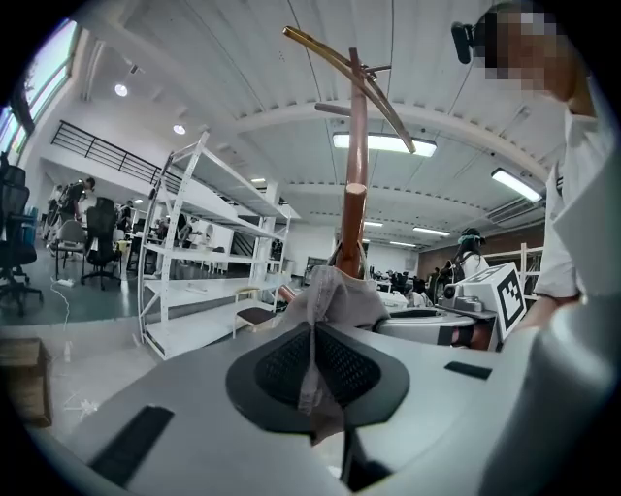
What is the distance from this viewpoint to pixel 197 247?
13.369ft

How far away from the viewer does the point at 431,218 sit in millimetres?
3575

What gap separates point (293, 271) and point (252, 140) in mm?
4631

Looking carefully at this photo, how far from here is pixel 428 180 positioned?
2.13m

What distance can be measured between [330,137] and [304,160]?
767 millimetres

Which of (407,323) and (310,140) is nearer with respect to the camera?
(407,323)

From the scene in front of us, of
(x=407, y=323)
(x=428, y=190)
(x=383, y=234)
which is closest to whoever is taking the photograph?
(x=407, y=323)

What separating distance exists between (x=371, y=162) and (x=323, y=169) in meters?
0.90

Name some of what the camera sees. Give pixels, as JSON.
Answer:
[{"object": "grey cloth", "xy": [334, 295]}]

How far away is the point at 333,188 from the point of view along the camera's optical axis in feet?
10.36

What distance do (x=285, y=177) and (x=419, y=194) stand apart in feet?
9.83

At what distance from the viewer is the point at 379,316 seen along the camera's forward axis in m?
0.13

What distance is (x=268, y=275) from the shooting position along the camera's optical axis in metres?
2.97

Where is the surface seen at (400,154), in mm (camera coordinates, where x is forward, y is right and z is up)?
(1793, 1357, 1422)

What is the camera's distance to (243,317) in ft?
4.66

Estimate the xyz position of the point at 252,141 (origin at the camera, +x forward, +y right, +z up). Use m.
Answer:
(2.045, -0.968, 1.784)

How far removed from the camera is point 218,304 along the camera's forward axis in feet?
6.73

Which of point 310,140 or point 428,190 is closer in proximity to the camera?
point 310,140
